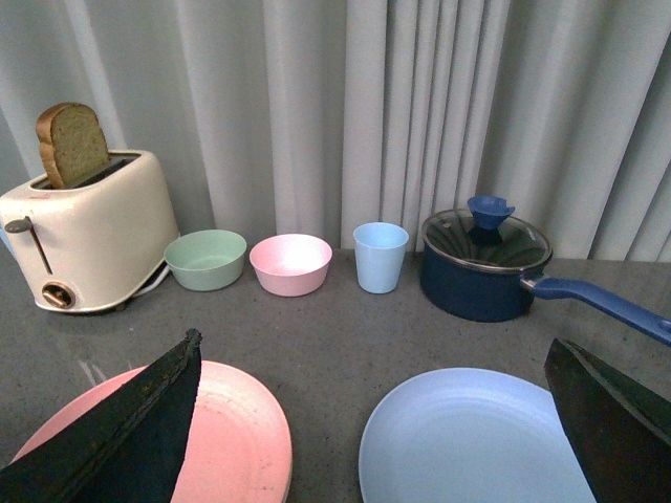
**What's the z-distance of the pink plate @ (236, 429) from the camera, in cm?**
38.3 centimeters.

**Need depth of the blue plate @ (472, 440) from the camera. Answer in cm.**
38.4 centimeters.

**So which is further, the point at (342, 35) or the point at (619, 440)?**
The point at (342, 35).

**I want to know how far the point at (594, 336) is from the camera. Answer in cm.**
51.4 centimeters.

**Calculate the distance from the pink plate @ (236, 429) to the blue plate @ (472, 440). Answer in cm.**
21.8 centimeters.

